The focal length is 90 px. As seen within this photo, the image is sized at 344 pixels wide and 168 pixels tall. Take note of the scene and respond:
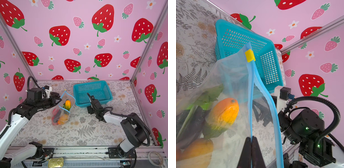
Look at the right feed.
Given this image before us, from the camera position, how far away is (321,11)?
23.72 inches

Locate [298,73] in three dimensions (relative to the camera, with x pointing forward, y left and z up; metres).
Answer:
(0.827, -0.314, 0.082)

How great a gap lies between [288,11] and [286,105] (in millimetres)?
516

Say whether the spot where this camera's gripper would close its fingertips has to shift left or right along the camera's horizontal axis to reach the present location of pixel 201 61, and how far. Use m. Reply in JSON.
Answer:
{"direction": "left", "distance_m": 0.206}

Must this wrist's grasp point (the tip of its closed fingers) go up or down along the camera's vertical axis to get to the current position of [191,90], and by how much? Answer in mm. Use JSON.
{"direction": "up", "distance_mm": 35}

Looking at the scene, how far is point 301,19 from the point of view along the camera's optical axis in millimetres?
634

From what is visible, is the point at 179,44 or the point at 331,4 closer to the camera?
the point at 179,44

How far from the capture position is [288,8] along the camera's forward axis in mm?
542

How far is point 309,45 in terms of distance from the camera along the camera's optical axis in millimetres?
791

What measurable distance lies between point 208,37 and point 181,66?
159 millimetres

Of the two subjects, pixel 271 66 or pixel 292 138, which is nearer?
pixel 292 138

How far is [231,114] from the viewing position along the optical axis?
182mm

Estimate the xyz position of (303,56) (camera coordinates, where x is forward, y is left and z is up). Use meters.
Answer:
(0.815, -0.348, 0.210)

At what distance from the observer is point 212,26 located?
39.5 centimetres

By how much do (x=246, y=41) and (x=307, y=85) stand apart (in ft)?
1.929

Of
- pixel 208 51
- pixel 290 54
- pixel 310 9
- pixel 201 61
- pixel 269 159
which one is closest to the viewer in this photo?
pixel 201 61

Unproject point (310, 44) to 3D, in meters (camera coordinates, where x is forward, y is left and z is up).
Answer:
(0.790, -0.388, 0.289)

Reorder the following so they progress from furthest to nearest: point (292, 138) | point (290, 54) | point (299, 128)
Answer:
point (290, 54) > point (292, 138) > point (299, 128)

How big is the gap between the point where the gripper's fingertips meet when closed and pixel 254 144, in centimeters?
1.6

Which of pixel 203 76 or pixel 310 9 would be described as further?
pixel 310 9

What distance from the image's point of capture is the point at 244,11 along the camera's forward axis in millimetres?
506

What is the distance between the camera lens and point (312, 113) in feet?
0.925

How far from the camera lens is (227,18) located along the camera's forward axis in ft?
1.529

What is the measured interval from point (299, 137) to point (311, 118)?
0.074 metres

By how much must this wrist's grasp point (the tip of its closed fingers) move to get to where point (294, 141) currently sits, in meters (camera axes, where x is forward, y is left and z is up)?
(0.213, -0.119, -0.118)

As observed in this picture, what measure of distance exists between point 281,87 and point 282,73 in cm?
52.2

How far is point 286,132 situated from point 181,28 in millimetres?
482
